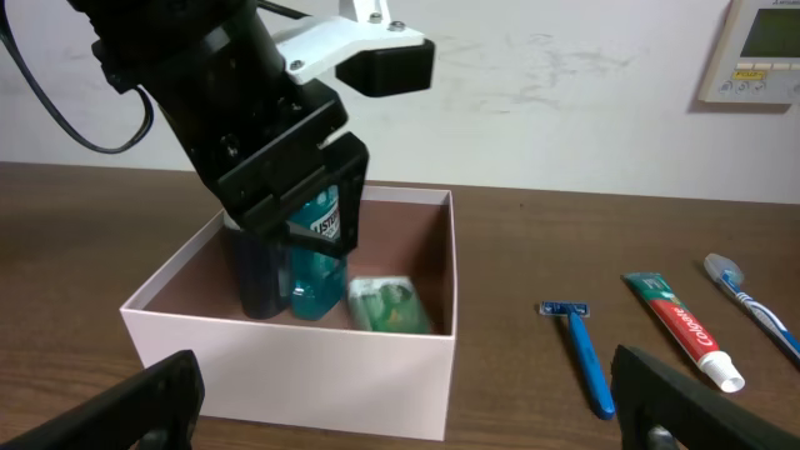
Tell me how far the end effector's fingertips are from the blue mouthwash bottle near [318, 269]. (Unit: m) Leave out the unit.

0.251

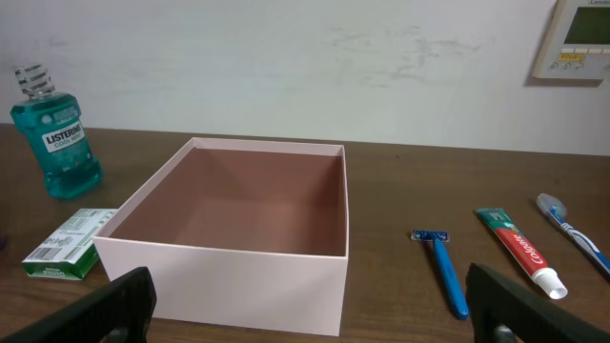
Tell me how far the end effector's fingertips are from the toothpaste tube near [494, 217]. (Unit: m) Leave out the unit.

0.385

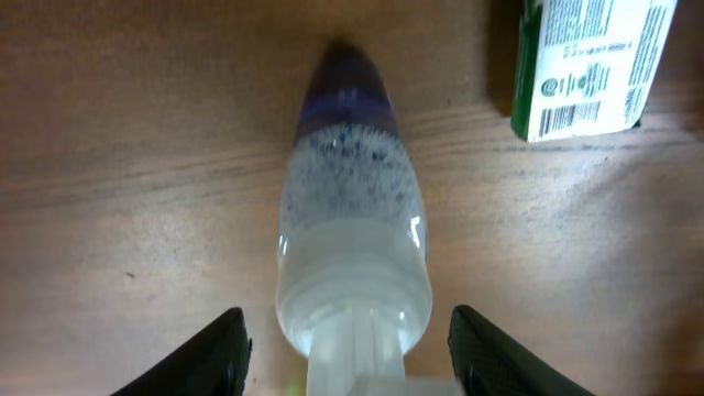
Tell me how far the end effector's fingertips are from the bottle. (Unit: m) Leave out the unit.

0.019

